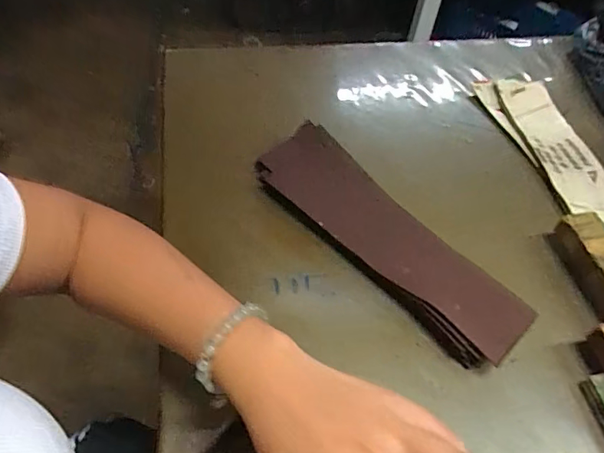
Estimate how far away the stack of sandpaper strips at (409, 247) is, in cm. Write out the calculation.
Edges: (275, 145), (510, 350)
Physical span ≈ 31.4 cm
Apparent span = sqrt((510 - 275)^2 + (350 - 145)^2) = 312 px
Focal length ≈ 450 px
Distance = focal length * physical span / apparent span = 450 * 31.4 / 312 = 45.3 cm
